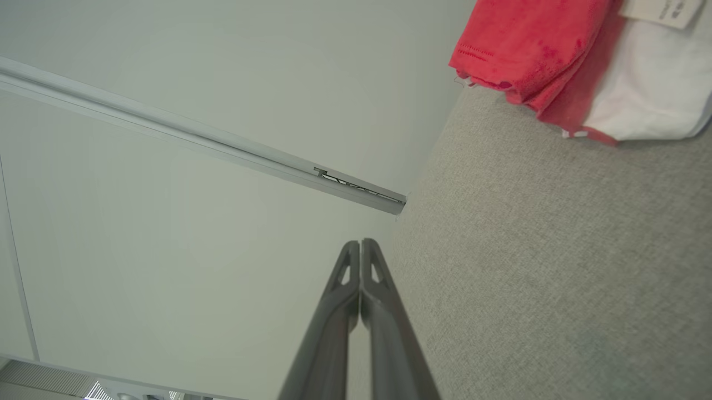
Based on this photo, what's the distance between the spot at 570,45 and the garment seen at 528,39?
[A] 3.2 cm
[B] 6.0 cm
A
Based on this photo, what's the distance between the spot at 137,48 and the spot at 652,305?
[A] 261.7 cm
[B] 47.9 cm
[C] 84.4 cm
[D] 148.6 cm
C
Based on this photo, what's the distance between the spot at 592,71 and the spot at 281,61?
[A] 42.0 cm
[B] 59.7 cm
B
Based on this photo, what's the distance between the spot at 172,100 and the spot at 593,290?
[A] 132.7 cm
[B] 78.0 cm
B
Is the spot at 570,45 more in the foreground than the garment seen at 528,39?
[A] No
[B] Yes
B
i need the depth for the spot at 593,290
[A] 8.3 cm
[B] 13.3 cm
B
